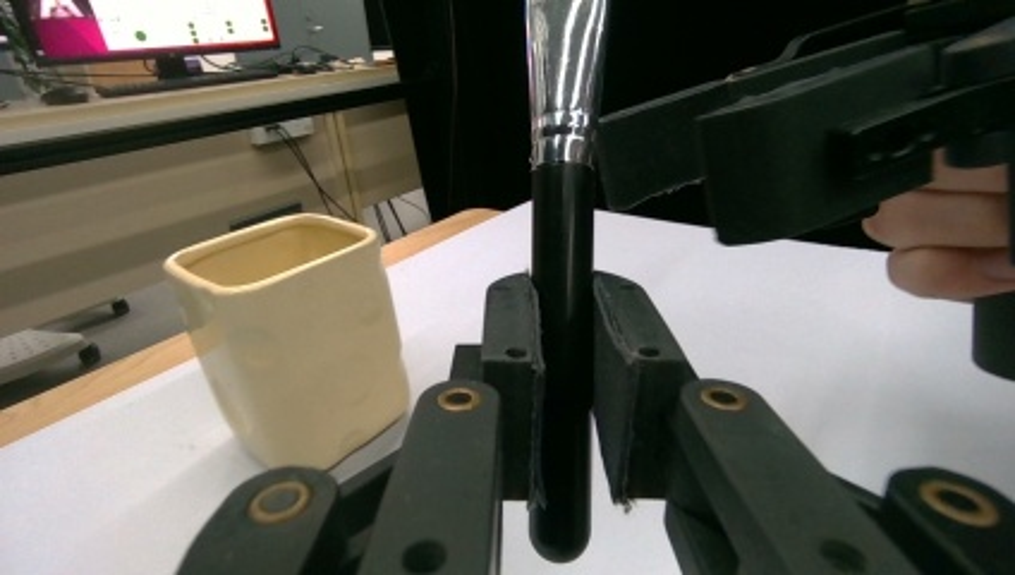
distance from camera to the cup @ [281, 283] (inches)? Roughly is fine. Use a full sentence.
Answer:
From the viewpoint of this photo, the cup @ [281, 283] is 8 in away.
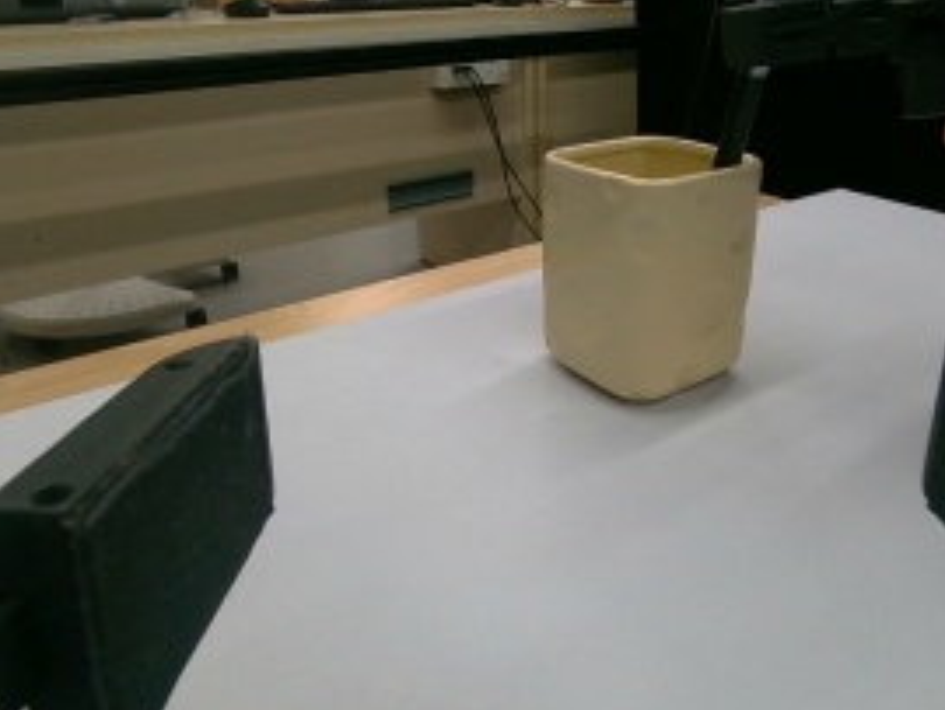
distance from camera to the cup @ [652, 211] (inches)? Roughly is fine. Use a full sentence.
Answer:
From the viewpoint of this photo, the cup @ [652, 211] is 12 in away.
